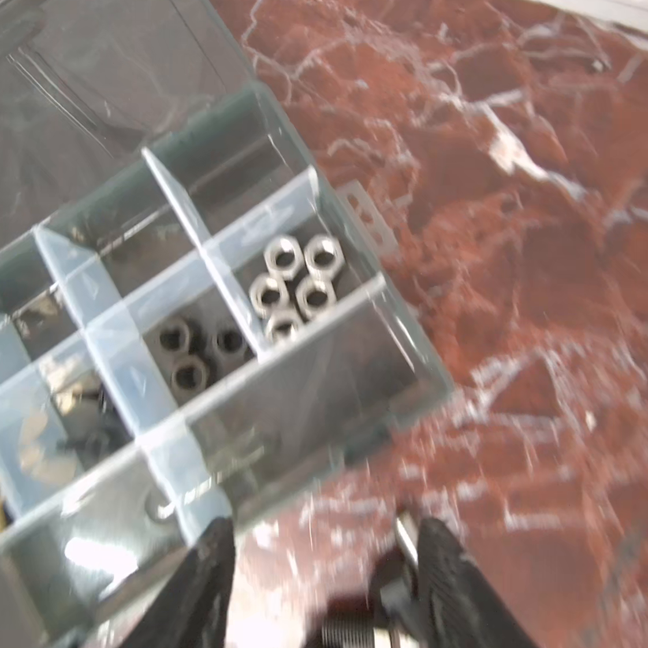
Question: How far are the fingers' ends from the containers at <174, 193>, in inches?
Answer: Roughly 7.3 inches

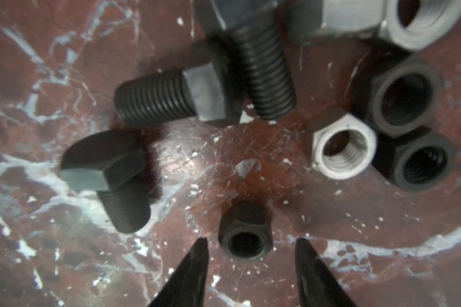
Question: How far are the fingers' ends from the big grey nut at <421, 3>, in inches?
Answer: Roughly 4.3 inches

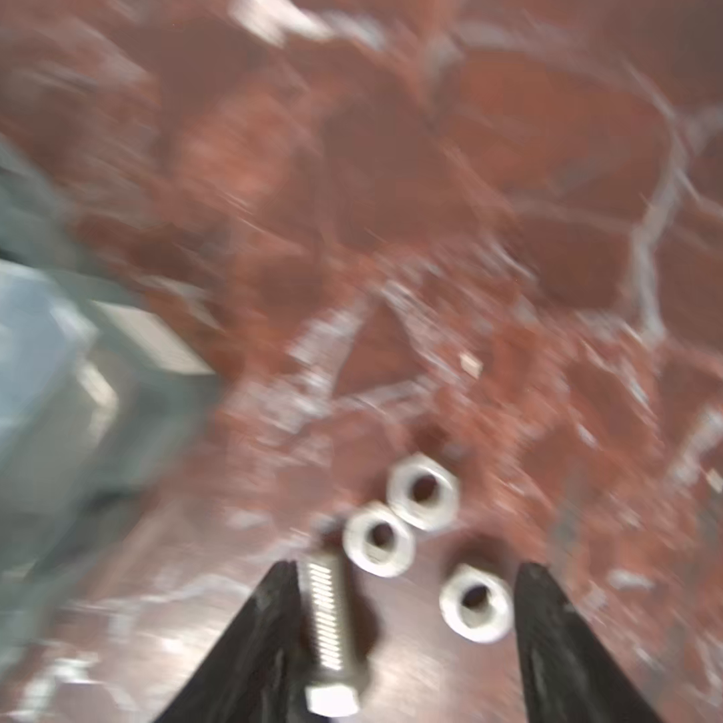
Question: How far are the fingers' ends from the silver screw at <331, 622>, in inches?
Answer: Roughly 3.9 inches

